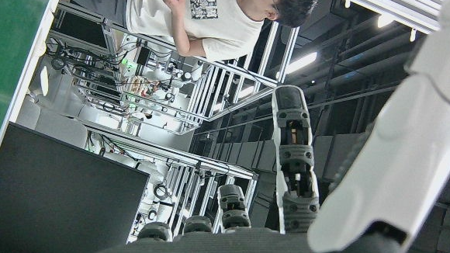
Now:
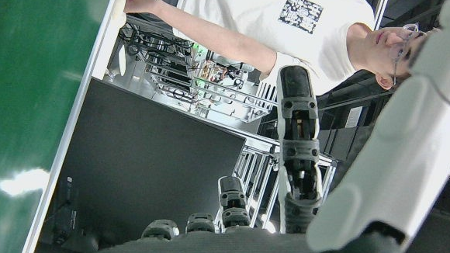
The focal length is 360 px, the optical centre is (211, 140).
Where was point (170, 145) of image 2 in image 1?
[82, 181]
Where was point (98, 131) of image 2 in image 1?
[13, 169]
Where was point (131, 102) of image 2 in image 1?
[44, 143]
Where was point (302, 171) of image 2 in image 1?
moved
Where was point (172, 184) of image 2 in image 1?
[85, 215]
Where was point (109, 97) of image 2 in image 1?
[23, 139]
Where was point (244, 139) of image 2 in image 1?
[148, 175]
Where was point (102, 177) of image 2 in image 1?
[17, 211]
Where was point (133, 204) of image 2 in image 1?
[49, 235]
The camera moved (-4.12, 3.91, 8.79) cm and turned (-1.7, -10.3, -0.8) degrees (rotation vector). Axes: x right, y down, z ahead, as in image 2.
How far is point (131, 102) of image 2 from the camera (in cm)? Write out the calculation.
Same point in image 1: (44, 143)
Lens distortion: small
Without the rotation = (44, 143) rotated by (1.7, 10.3, 0.8) degrees = (117, 131)
Shift in y = 131 - 102 = 29 px
Pixels from centre = 131 - 140 = -9 px
Depth = (focal length × move down - pixels from centre × move ahead) / shift = (360 × 3.91 - (-9) × 8.79) / 29 = (1407.6 - (-79.11)) / 29 = 1486.71 / 29 = 51.3 cm
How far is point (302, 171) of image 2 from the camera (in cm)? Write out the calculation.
Same point in image 1: it moved, so can't triangulate
Estimated depth ≈ 17.3 cm
